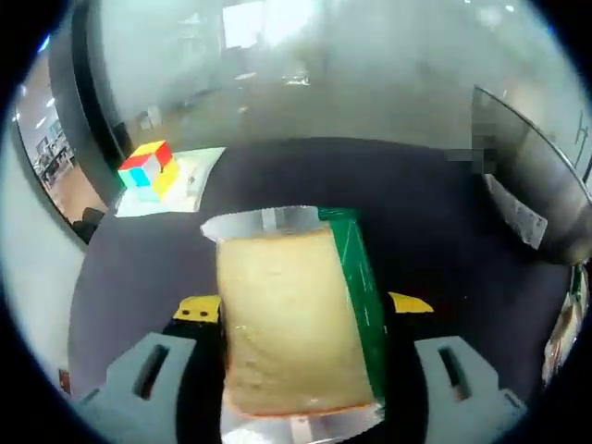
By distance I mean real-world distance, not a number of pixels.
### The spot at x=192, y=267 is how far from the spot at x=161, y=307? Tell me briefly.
Roughly 1.7 inches in a straight line.

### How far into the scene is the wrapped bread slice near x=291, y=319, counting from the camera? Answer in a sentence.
That's 3.5 inches.

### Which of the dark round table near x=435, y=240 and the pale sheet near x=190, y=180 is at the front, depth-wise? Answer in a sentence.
The dark round table is in front.

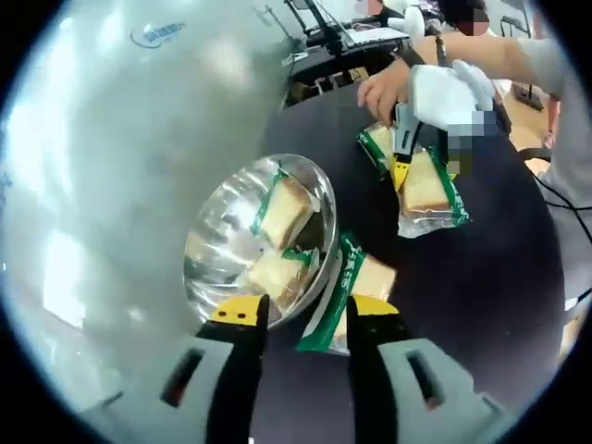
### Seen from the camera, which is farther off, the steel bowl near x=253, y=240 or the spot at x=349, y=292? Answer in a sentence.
My answer is the steel bowl near x=253, y=240.

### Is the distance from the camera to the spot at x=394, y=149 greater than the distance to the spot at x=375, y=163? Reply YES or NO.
NO.

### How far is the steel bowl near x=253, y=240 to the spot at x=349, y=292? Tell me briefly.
About 7.7 inches.

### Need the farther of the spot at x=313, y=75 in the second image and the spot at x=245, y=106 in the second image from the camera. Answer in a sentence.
The spot at x=313, y=75 in the second image is more distant.

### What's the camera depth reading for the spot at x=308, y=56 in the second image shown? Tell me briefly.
Somewhere near 42.7 inches.

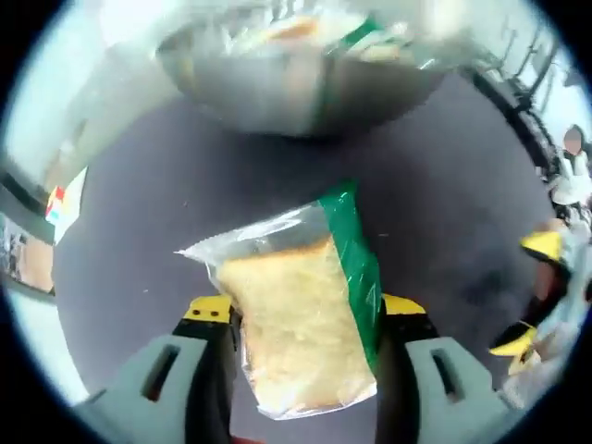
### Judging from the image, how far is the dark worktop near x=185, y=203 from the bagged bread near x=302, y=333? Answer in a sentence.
That's roughly 6.5 inches.

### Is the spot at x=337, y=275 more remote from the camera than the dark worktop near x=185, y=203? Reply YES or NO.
NO.

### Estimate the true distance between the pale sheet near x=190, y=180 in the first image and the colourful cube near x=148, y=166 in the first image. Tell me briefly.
Roughly 2.0 inches.

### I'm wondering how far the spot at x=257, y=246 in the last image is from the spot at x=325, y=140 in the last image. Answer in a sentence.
I'd say 6.0 inches.

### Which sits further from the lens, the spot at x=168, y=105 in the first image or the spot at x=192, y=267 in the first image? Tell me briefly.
Farther: the spot at x=168, y=105 in the first image

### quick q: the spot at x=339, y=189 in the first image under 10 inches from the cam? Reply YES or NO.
YES.

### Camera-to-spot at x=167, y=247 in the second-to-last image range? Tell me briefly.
12.1 inches from the camera.

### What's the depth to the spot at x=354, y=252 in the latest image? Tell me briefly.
4.1 inches.

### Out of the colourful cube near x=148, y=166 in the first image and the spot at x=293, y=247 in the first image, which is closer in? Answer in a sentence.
The spot at x=293, y=247 in the first image is nearer the lens.

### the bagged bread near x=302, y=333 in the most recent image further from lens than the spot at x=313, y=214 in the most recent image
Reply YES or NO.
NO.

